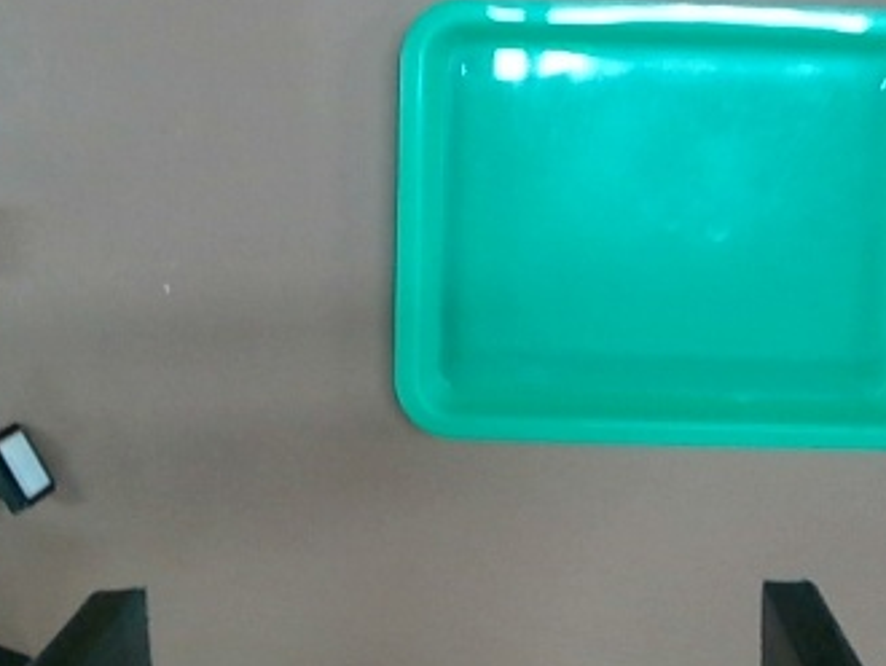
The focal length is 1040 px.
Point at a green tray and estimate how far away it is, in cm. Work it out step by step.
Position in the image: (675, 213)
Edges: (672, 442), (683, 7)
Apparent size = √((683 - 672)² + (442 - 7)²) = 435 px
True size ≈ 26.1 cm
Depth = focal length × true size / apparent size = 1040 × 26.1 / 435 = 62.4 cm
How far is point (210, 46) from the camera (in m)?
0.634
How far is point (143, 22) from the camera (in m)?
0.633
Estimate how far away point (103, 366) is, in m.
0.655
